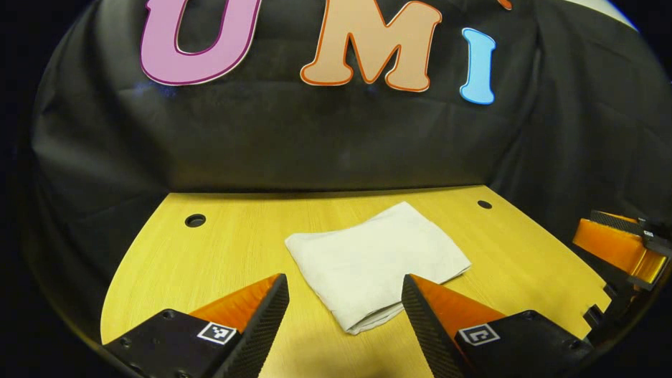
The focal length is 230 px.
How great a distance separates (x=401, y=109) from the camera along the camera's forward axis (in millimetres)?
453

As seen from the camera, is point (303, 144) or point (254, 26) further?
point (303, 144)

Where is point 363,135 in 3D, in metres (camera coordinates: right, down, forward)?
(0.058, -0.131, 0.477)

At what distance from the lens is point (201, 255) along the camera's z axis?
378 mm

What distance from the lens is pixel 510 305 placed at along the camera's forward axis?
29.5 centimetres

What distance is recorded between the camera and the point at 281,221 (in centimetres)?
50.2

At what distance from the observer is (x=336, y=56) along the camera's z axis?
352mm

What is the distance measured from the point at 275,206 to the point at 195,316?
0.469 metres

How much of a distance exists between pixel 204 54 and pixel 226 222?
39.8cm

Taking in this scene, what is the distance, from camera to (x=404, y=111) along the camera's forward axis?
0.458 metres

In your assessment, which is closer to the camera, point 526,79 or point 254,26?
point 254,26

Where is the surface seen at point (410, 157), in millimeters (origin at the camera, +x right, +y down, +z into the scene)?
(184, -88, 542)

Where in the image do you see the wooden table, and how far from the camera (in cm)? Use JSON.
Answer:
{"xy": [228, 242], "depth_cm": 42.5}

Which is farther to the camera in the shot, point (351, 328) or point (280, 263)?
point (280, 263)

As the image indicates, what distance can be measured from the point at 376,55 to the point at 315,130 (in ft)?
0.695

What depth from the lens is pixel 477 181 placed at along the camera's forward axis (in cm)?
66.2

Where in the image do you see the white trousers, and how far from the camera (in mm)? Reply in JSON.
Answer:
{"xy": [375, 263], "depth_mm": 359}

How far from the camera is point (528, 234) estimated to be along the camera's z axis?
49.0cm

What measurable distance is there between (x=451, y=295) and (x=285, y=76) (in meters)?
0.426
